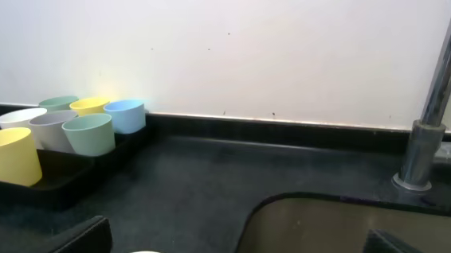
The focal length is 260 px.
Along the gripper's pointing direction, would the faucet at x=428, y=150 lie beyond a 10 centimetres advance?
yes
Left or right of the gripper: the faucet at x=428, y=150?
The faucet at x=428, y=150 is positioned to the gripper's right.
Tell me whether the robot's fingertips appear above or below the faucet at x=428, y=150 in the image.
In the image, the robot's fingertips are below the faucet at x=428, y=150.
